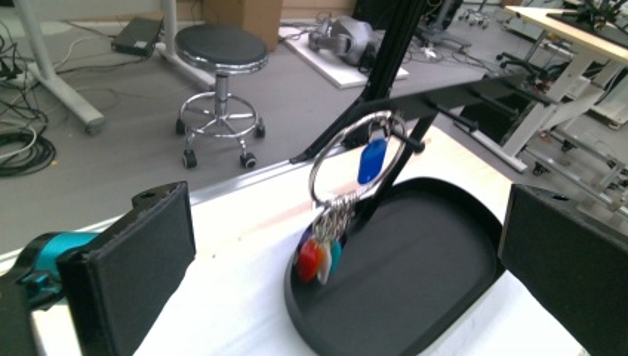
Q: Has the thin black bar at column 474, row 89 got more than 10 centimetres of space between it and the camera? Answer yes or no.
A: yes
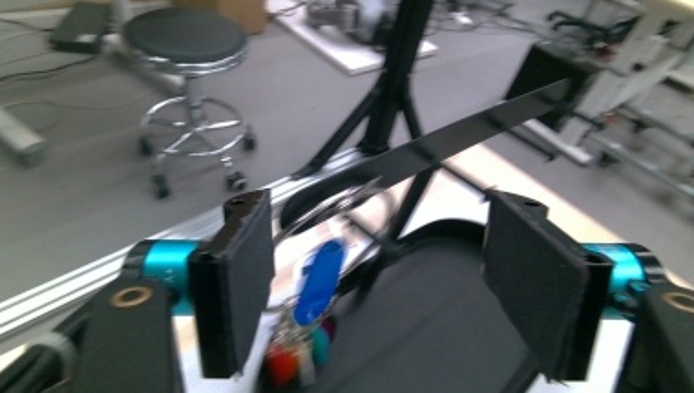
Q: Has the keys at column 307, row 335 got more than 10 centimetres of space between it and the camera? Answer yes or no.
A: yes
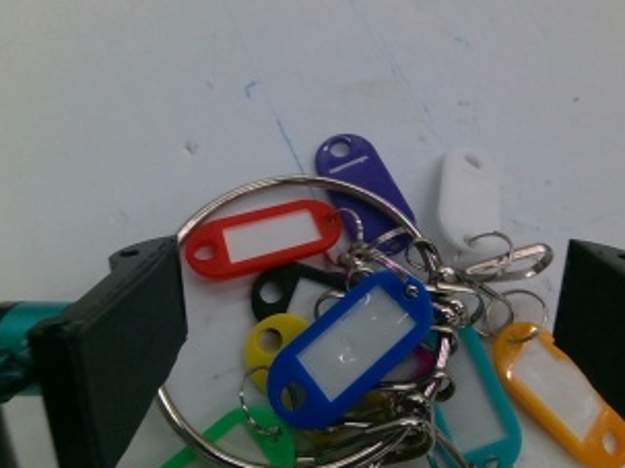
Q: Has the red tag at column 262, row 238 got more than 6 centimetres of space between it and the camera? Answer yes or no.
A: yes
